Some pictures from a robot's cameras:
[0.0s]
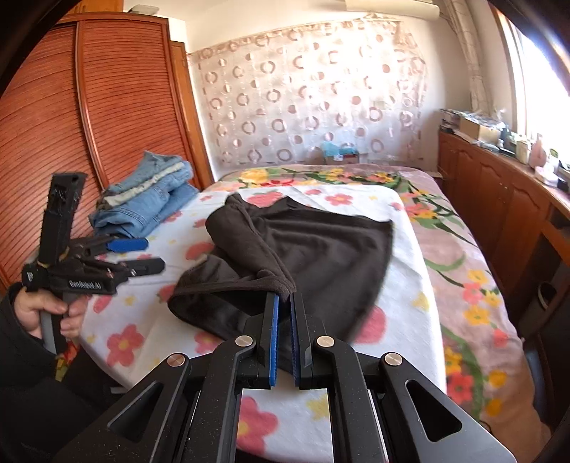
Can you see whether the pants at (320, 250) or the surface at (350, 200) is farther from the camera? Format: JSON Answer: {"value": "surface at (350, 200)"}
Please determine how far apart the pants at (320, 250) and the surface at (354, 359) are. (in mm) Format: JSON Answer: {"value_mm": 224}
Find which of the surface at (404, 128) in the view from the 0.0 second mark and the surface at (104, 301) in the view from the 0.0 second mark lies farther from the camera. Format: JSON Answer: {"value": "surface at (404, 128) in the view from the 0.0 second mark"}
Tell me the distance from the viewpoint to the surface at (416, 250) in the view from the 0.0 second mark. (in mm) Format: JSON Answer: {"value_mm": 271}
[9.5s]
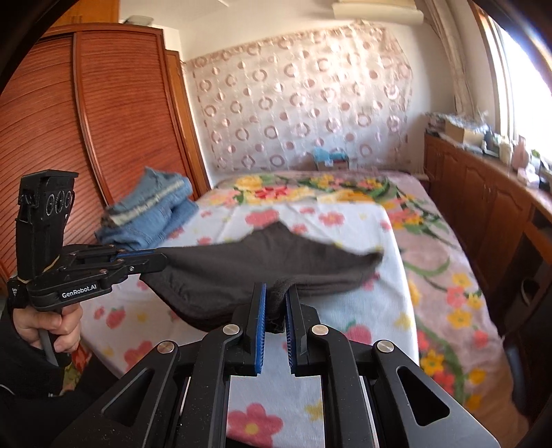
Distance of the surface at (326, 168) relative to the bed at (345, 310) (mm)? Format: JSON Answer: {"value_mm": 1783}
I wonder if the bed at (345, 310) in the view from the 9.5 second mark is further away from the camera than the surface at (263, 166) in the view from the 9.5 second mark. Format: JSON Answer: {"value": false}
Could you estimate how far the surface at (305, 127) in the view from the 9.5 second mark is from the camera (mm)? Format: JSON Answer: {"value_mm": 1917}
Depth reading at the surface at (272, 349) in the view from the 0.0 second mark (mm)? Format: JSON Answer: {"value_mm": 78}
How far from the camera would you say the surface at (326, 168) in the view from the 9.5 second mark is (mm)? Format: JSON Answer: {"value_mm": 1849}
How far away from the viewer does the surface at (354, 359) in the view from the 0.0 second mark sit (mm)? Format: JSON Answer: {"value_mm": 65}
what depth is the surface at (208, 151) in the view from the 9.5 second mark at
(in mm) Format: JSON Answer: {"value_mm": 2341}
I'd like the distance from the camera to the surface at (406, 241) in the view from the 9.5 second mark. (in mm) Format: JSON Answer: {"value_mm": 728}
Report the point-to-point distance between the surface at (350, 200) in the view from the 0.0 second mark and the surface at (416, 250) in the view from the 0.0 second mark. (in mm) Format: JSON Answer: {"value_mm": 182}
